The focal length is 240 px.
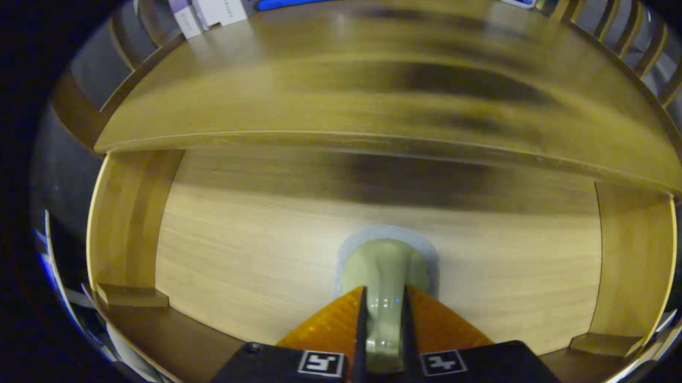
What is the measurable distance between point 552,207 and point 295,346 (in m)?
0.220

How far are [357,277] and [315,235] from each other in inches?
2.32

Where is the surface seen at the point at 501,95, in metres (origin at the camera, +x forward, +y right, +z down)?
(0.077, 0.066, -0.049)

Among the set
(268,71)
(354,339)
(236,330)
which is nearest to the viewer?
(354,339)

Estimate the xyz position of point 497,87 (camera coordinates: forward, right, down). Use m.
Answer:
(0.079, 0.067, -0.055)

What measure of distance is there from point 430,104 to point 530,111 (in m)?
0.047

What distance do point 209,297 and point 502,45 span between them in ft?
1.059

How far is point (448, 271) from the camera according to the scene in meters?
0.146

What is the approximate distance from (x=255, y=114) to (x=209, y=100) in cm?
4.1

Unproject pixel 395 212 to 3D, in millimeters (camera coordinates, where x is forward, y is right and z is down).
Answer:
(172, 40, 18)

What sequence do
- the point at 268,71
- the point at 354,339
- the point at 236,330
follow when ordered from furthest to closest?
the point at 236,330 → the point at 268,71 → the point at 354,339

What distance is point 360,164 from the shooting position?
0.630 feet

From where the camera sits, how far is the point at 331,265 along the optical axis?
16.7 centimetres

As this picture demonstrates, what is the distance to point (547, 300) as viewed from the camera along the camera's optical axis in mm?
116

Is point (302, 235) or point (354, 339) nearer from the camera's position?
point (354, 339)

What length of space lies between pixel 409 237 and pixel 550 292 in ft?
0.451

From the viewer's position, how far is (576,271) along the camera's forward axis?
4.58 inches

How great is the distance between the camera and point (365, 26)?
0.369ft

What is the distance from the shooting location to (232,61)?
11.7 cm

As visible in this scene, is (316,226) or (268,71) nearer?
(268,71)

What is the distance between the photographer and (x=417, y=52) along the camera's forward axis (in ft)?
0.309

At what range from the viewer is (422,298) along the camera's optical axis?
0.354ft

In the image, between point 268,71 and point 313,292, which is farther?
point 313,292
